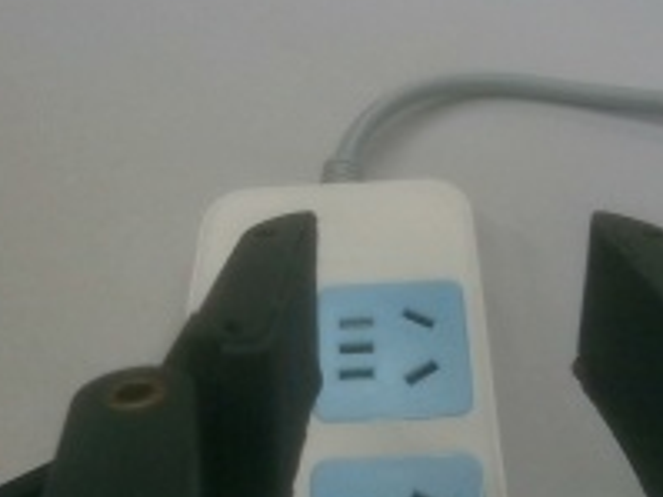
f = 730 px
From the camera, how far is the spot at (458, 458)? Reply in plain English. The camera is 14.6 cm from the spot at (458, 458).
From the camera, how far is the spot at (58, 371)? Reply in plain English. The camera is 20.1 cm from the spot at (58, 371).
From the camera, how far is the spot at (414, 445)? Reply in plain English. The camera is 14.9 cm from the spot at (414, 445).
